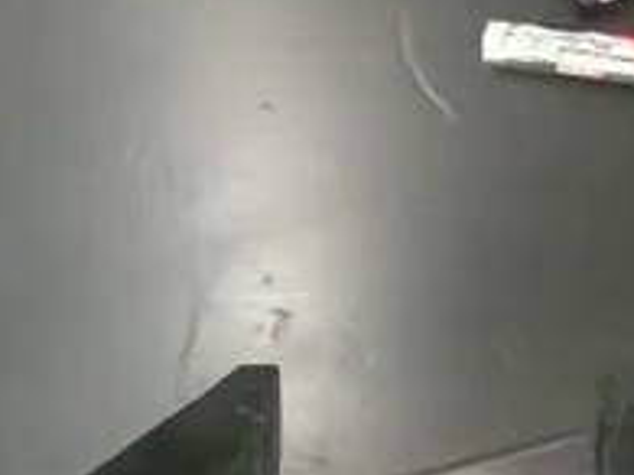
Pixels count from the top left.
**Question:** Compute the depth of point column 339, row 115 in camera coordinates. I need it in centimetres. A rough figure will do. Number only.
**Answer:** 22

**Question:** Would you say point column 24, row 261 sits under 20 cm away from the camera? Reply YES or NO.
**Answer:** NO

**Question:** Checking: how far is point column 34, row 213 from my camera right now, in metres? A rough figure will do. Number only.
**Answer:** 0.24

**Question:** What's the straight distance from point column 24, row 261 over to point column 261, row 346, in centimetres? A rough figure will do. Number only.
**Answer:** 6

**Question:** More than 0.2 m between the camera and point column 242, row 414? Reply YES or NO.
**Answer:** NO

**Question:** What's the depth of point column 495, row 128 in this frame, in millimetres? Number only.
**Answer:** 217

